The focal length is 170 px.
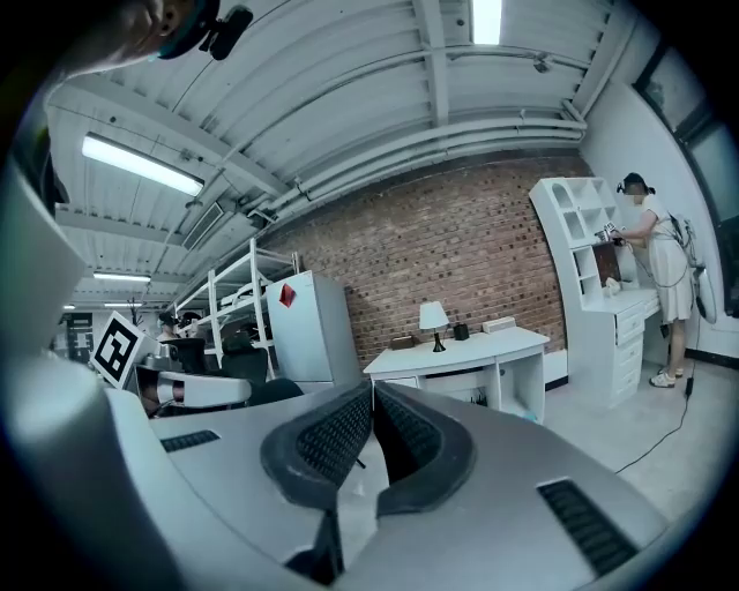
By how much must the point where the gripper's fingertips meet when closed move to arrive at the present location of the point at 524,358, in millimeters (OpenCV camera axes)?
(1175, 416, 936)

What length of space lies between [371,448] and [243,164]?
2.934m

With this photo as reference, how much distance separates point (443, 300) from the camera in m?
1.559

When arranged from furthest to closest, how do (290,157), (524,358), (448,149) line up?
(290,157)
(448,149)
(524,358)

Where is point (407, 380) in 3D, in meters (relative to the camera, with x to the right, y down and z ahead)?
(0.230, 0.552, 1.080)

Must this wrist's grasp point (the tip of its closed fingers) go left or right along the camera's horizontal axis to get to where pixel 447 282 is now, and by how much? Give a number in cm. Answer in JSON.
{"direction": "right", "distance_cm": 71.1}

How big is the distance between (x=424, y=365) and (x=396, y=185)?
5.941ft

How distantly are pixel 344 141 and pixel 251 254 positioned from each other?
1539mm

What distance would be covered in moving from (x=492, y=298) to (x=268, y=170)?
9.096 feet

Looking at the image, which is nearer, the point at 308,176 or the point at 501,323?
the point at 501,323

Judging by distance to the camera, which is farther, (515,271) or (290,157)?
(290,157)

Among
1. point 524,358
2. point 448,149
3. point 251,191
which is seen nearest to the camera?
point 524,358

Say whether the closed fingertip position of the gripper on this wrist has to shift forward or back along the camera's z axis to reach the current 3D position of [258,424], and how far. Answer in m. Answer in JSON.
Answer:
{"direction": "back", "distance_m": 0.053}

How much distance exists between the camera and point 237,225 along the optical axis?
1.899 m

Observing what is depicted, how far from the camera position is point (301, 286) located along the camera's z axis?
4.221 feet

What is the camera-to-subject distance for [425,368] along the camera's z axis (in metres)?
1.021

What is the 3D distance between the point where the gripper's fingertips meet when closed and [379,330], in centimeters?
165.3

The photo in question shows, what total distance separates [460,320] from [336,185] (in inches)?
73.01

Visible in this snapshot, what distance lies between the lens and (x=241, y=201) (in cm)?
183.4

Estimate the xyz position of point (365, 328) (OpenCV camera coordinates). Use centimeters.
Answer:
(-7.0, 32.3, 177.7)

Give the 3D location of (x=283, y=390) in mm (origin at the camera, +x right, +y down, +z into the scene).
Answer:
(-617, 651, 1051)

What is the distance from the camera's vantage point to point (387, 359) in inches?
52.05

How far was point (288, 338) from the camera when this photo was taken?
4.326 ft

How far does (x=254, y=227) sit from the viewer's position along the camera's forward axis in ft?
6.788

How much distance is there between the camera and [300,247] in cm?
207.1

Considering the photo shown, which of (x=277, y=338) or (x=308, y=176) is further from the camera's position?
(x=308, y=176)

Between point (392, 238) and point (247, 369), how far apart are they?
5.884 ft
